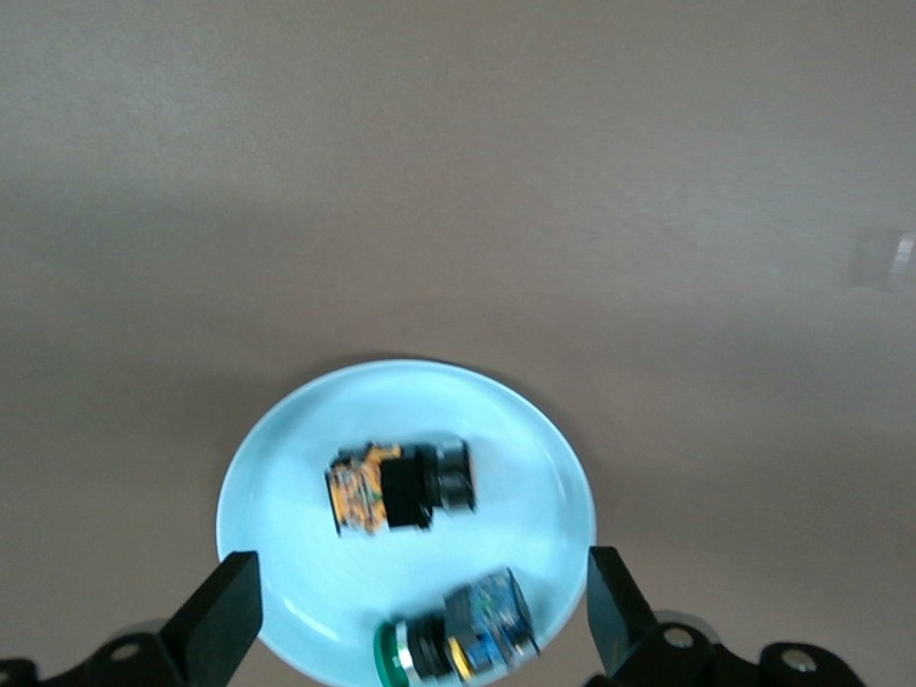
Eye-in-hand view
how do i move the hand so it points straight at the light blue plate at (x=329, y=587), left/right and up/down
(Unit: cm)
Left: 6.1 centimeters and down: 7.6 centimeters.
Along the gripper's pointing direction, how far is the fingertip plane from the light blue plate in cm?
Approximately 12.4 centimeters.
